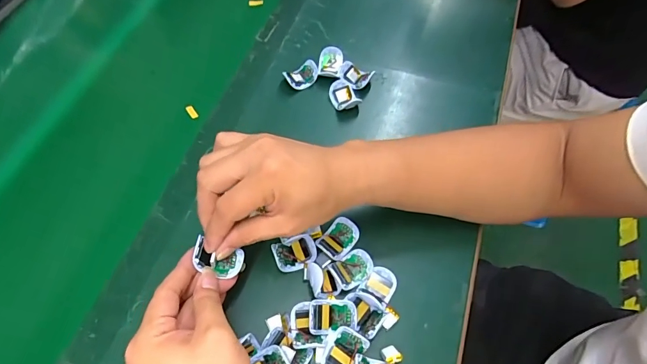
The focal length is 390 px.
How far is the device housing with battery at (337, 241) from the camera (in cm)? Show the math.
Edges: (354, 222), (325, 255)
Actual size ≈ 4.3 cm
Size in the image = √((354 - 325)² + (255 - 222)²) = 44 px
Depth = focal length × actual size / size in the image = 390 × 4.3 / 44 = 38.1 cm
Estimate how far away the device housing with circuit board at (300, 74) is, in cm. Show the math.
Edges: (286, 82), (317, 66)
Actual size ≈ 4.6 cm
Size in the image = √((317 - 286)² + (82 - 66)²) = 35 px
Depth = focal length × actual size / size in the image = 390 × 4.6 / 35 = 51.3 cm
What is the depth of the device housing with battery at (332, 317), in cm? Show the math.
Edges: (309, 317), (356, 317)
Actual size ≈ 4.3 cm
Size in the image = 356 - 309 = 47 px
Depth = focal length × actual size / size in the image = 390 × 4.3 / 47 = 35.7 cm
